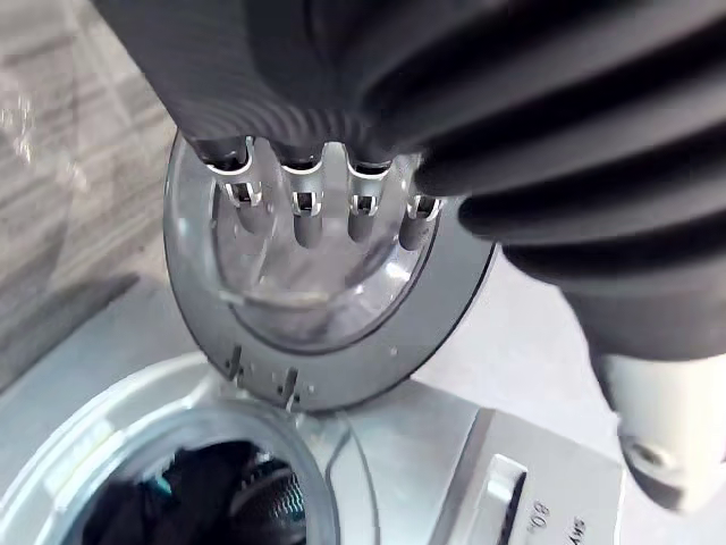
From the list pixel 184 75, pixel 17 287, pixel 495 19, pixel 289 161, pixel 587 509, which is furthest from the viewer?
pixel 17 287

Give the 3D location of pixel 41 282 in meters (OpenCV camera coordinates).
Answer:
(-0.520, -0.002, 0.538)

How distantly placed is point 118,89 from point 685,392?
0.746 m

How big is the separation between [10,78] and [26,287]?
293 mm

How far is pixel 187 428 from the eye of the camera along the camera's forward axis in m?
0.409

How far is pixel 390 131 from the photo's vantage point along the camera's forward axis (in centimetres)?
7.4

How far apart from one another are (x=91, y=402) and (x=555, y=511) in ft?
1.705

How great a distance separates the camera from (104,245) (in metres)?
0.599

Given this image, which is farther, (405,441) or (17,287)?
(17,287)

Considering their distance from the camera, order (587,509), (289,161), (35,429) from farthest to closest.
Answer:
(35,429)
(587,509)
(289,161)

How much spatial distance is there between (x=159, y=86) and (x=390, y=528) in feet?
1.100

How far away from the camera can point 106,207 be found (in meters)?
0.583

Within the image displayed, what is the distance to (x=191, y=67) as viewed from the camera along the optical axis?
0.072 m

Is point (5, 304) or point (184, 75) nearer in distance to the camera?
point (184, 75)

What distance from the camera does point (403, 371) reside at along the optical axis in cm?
29.7

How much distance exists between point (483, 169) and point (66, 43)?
68.0cm

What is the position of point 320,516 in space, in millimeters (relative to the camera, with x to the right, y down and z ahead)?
(-46, 210, 310)

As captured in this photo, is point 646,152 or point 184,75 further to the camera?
point 184,75

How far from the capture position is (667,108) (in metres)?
0.045

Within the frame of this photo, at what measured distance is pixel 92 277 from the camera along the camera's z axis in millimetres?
597

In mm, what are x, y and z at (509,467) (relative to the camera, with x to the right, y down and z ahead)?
(123, 163, 305)

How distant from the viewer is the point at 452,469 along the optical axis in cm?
31.1

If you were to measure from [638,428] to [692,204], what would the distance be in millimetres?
101
